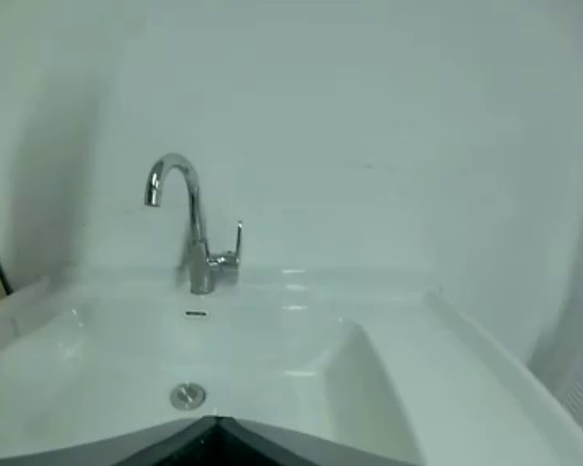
**What's farther from the viewpoint: point (327, 194) or point (189, 338)?**
Point (327, 194)

**Quick one: point (375, 302) nearer the lens than point (143, 335)? Answer yes or no.**
No

**Estimate how far from the lens point (401, 258) is.**
0.54 m

**Depth of point (324, 261) from the viewer?**
0.53 m

**Report the depth value at point (158, 140).**
0.47 m

